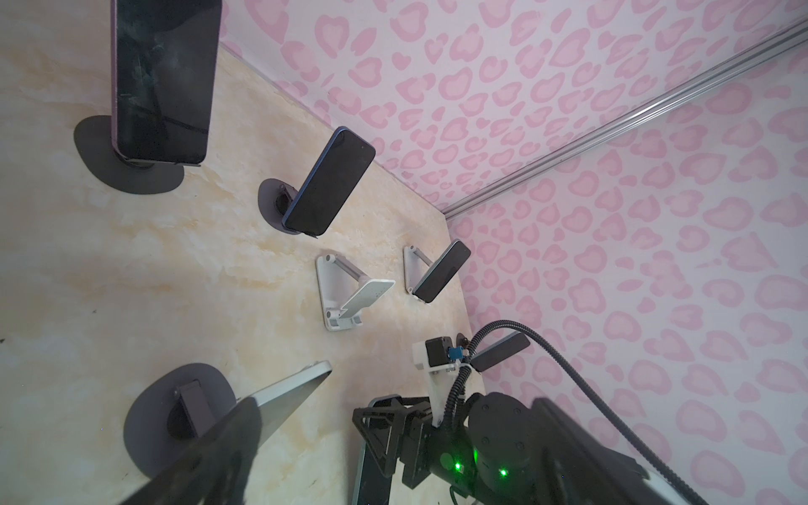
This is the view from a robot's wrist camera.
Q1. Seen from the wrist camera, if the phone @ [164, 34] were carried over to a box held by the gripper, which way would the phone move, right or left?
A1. right

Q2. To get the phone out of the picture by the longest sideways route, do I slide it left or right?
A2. right

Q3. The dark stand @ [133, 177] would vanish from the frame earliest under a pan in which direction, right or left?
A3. right

